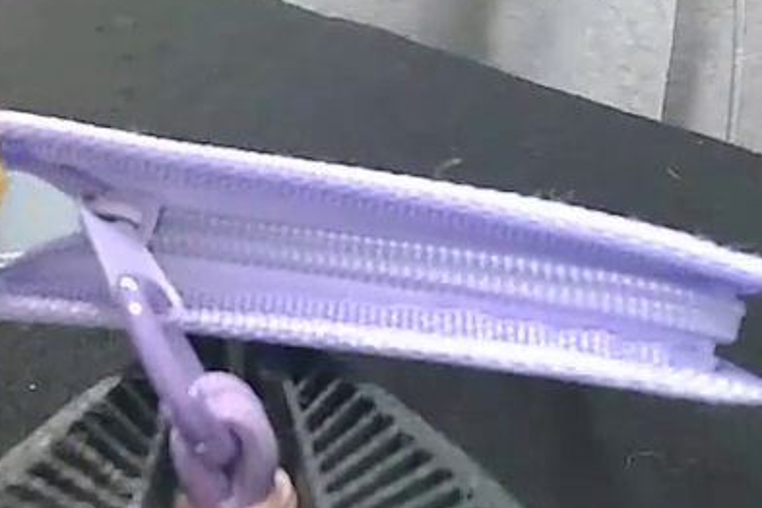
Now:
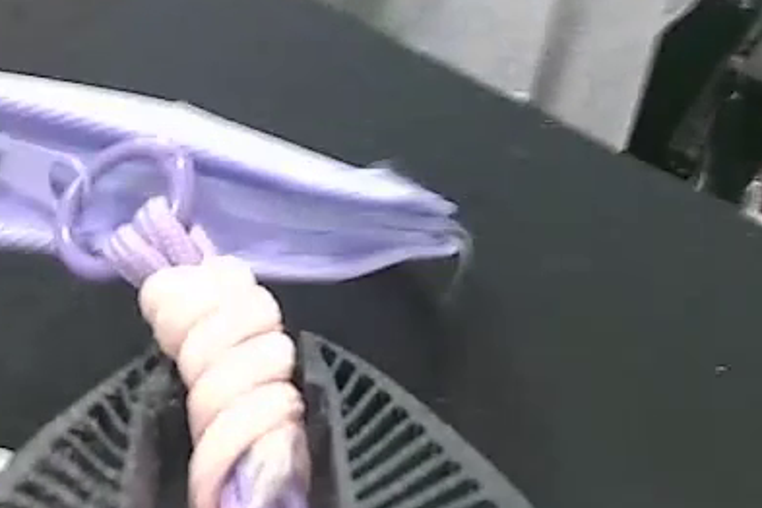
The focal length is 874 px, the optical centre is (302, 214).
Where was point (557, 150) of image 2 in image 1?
[708, 165]
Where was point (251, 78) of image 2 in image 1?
[364, 128]
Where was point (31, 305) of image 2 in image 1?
hidden
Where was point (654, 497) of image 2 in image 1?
out of view
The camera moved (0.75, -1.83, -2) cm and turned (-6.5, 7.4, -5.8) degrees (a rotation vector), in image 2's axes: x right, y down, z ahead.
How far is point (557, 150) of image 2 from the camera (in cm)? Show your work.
Match in image 1: (708, 165)
Lens distortion: small
Without the rotation = (708, 165) rotated by (6.5, -7.4, 5.8) degrees = (589, 104)
Parallax in y = 104 - 150 = -46 px
Pixels from centre = 104 - 214 = -110 px
Depth = (focal length * move down - pixels from centre * move ahead) / parallax = (874 * (-1.83) - (-110) * (-2)) / (-46) = (-1599.42 - 220) / (-46) = -1819.42 / (-46) = 39.6 cm
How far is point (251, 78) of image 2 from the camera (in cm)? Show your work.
Match in image 1: (364, 128)
Lens distortion: small
Without the rotation = (364, 128) rotated by (6.5, -7.4, 5.8) degrees = (265, 28)
Parallax in y = 28 - 78 = -50 px
Pixels from centre = 28 - 214 = -186 px
Depth = (focal length * move down - pixels from centre * move ahead) / parallax = (874 * (-1.83) - (-186) * (-2)) / (-50) = (-1599.42 - 372) / (-50) = -1971.42 / (-50) = 39.4 cm
